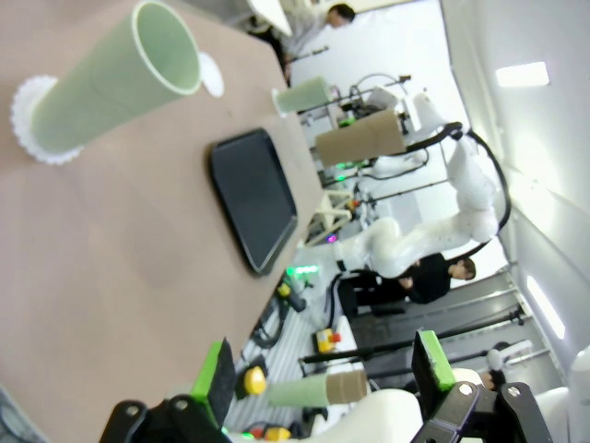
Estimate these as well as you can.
- In this image, which is closer: pixel (164, 113) or pixel (517, 55)?
- Pixel (164, 113).
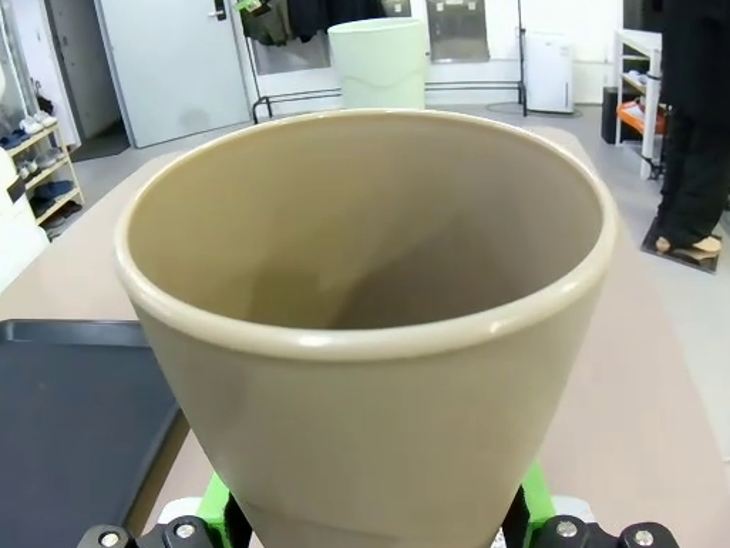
- In this image, which is closer: pixel (683, 530) or the brown cup at pixel (366, 366)?
- The brown cup at pixel (366, 366).
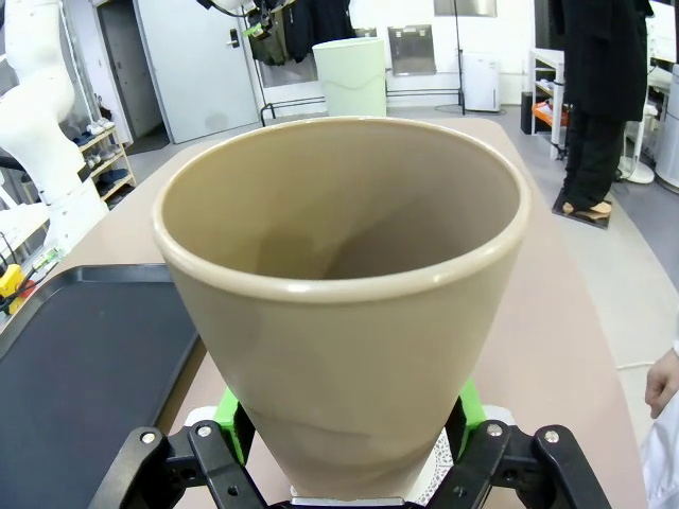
- In this image, which is closer: pixel (68, 107) or the brown cup at pixel (344, 317)?
- The brown cup at pixel (344, 317).
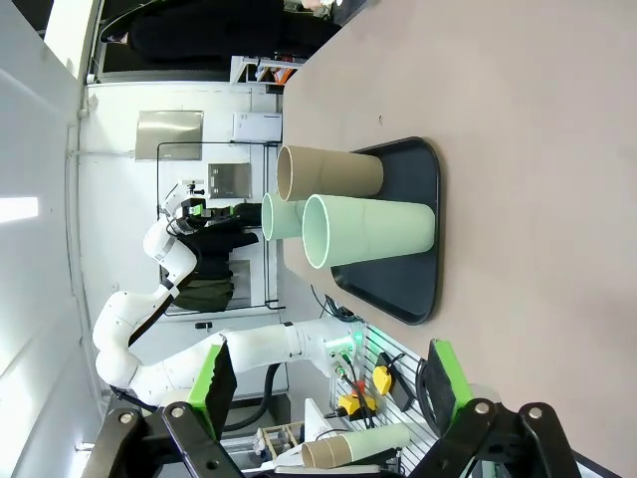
- In this image, which is closer: the cups at pixel (373, 232) or pixel (568, 408)?
- Pixel (568, 408).
